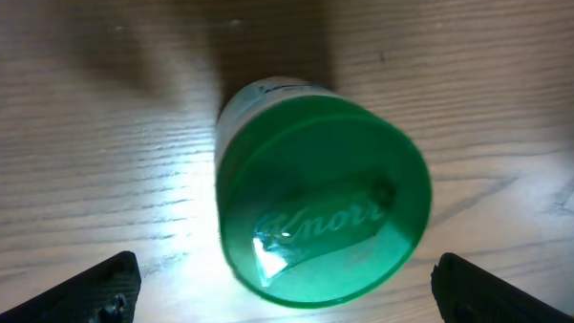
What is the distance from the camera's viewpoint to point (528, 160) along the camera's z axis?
21.1cm

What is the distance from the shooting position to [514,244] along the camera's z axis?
0.786 feet

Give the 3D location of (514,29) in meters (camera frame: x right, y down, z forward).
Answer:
(0.128, -0.074, 0.173)

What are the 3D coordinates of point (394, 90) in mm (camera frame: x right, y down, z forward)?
(59, -39, 171)

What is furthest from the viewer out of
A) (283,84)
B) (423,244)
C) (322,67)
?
(423,244)

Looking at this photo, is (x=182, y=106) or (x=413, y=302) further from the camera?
(x=413, y=302)

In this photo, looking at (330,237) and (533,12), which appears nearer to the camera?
(330,237)

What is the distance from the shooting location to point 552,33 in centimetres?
18.0

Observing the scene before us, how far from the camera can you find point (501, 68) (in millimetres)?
181

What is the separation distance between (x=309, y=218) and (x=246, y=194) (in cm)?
1.8

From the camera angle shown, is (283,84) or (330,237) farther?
(283,84)

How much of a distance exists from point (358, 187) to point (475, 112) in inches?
5.67

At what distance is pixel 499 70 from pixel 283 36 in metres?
0.131

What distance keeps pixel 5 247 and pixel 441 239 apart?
0.263 m

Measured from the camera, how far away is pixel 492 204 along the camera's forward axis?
219 mm

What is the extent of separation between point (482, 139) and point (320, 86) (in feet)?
0.379

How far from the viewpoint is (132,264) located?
0.094m

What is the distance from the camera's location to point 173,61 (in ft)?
0.464

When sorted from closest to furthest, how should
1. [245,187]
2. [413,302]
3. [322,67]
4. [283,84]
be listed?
[245,187]
[283,84]
[322,67]
[413,302]

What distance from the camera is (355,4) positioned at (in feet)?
0.492

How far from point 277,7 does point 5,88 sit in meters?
0.124

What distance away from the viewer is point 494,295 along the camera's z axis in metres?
0.068

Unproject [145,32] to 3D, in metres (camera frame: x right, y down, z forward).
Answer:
(-0.062, -0.057, 0.135)
